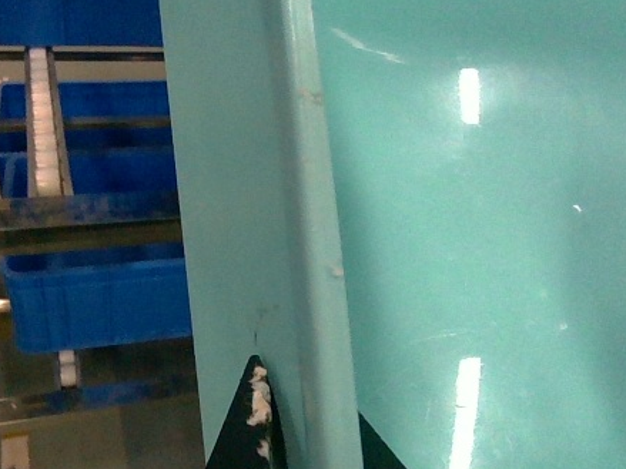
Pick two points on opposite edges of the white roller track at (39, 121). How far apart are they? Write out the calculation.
Actual size ≈ 3.8 cm
Opposite edges: (26, 122), (61, 121)
Size in the image = √((61 − 26)² + (122 − 121)²) = 35 px
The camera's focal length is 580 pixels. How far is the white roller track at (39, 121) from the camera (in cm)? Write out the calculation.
Distance = focal length × actual size / size in the image = 580 × 3.8 / 35 = 63.0 cm
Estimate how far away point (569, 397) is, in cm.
19.6
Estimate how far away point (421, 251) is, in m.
0.19
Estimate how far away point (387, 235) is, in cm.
18.2
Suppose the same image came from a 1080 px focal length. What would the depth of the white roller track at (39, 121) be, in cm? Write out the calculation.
Distance = focal length × actual size / size in the image = 1080 × 3.8 / 35 = 117.3 cm
